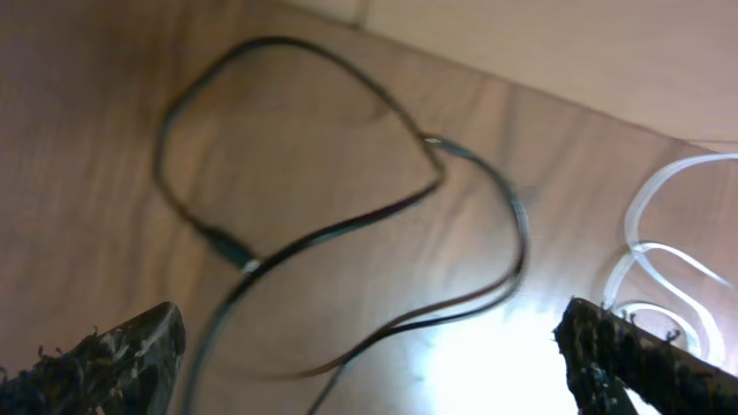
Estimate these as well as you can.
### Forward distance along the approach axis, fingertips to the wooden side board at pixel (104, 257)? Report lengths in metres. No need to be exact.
About 0.14 m.

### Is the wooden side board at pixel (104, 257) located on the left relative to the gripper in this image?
Yes.

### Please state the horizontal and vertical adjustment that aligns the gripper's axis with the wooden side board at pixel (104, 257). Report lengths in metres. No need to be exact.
Left 0.18 m, down 0.07 m.

